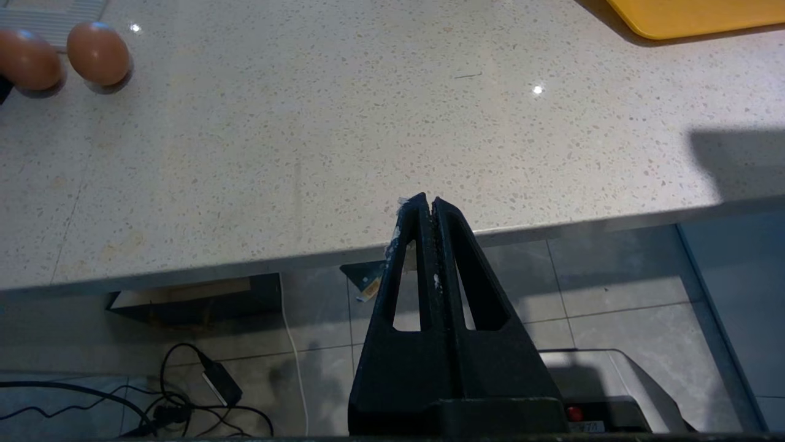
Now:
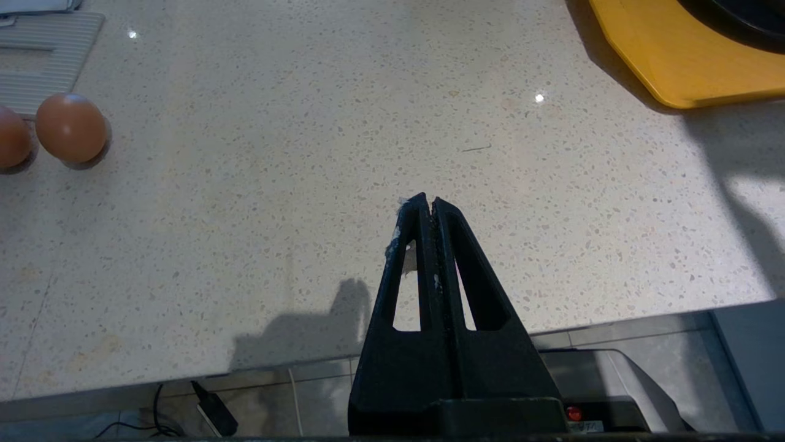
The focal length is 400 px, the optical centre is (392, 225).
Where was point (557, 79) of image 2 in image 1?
[543, 17]
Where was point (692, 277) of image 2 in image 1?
[663, 183]
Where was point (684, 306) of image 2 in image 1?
[656, 207]
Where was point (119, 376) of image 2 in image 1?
[144, 265]
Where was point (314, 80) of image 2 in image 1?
[320, 18]
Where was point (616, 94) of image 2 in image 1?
[597, 30]
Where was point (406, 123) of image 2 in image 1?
[403, 54]
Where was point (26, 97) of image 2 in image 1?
[54, 32]
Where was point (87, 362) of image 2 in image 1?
[115, 254]
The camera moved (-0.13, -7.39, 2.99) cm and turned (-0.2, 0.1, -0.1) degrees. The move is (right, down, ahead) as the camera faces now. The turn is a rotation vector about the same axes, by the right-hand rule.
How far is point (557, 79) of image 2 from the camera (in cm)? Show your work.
Match in image 1: (543, 17)
Lens distortion: small
With the camera's turn undone = (543, 17) rotated by (0.2, -0.1, 0.1) degrees = (543, 16)
Shift in y = 16 - 79 = -63 px
Pixels from centre = 16 - 225 = -209 px
Depth = (focal length × move down - pixels from centre × move ahead) / shift = (400 × (-7.39) - (-209) × 2.99) / (-63) = (-2956 - (-624.91)) / (-63) = -2331.09 / (-63) = 37.0 cm
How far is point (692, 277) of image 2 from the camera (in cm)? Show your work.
Match in image 1: (663, 183)
Lens distortion: small
With the camera's turn undone = (663, 183) rotated by (0.2, -0.1, 0.1) degrees = (662, 182)
Shift in y = 182 - 277 = -95 px
Pixels from centre = 182 - 225 = -43 px
Depth = (focal length × move down - pixels from centre × move ahead) / shift = (400 × (-7.39) - (-43) × 2.99) / (-95) = (-2956 - (-128.57)) / (-95) = -2827.43 / (-95) = 29.8 cm
